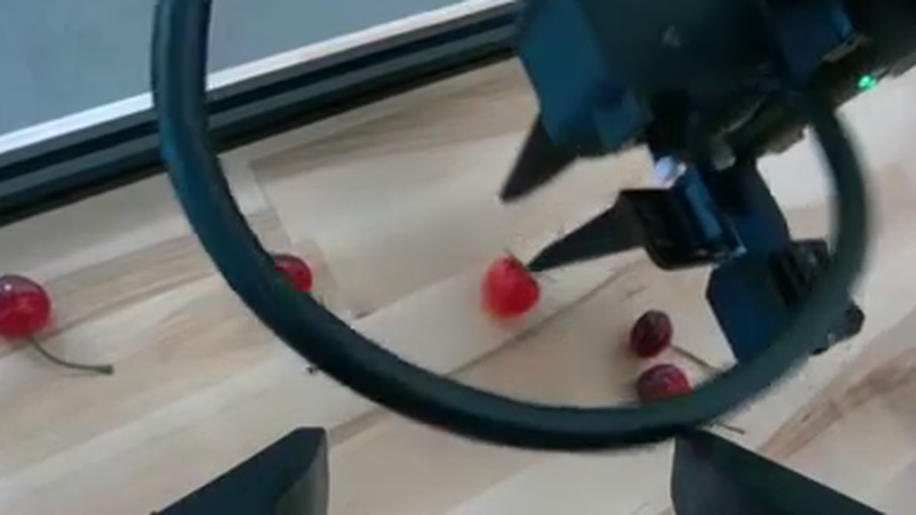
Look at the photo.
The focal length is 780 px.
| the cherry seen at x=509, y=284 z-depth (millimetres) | 335 |
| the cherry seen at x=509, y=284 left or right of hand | right |
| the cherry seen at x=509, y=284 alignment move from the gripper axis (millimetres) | 22 to the right / 42 down |
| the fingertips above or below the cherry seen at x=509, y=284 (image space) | below |
